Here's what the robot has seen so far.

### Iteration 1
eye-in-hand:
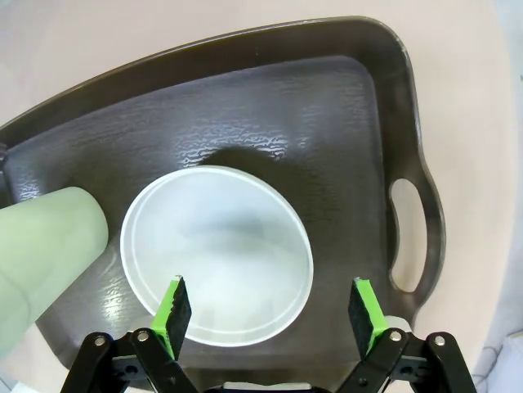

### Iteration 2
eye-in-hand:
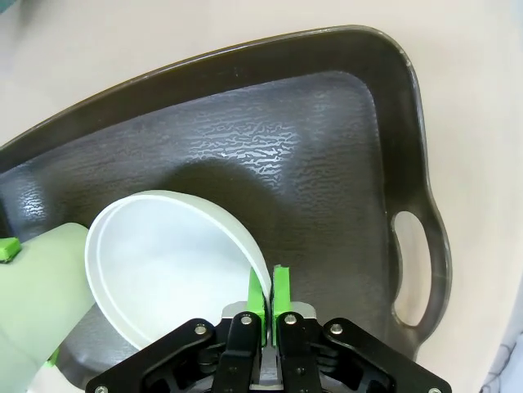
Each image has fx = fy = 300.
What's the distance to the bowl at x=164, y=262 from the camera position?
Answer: 17.3 centimetres.
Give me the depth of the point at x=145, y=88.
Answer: 15.0 centimetres.
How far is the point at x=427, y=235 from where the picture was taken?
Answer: 14.7 centimetres.
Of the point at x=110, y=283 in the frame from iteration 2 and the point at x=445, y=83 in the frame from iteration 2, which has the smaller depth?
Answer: The point at x=445, y=83 in the frame from iteration 2.
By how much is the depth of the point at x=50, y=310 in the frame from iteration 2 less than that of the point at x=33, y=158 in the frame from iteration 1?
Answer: 7.1 centimetres.
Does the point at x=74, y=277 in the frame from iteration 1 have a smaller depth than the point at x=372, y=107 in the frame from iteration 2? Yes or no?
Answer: No.
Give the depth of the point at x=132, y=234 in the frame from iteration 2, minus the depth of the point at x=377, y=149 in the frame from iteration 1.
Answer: -2.5 centimetres.
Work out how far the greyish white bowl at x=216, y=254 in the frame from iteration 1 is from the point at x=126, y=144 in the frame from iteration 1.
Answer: 10.6 centimetres.
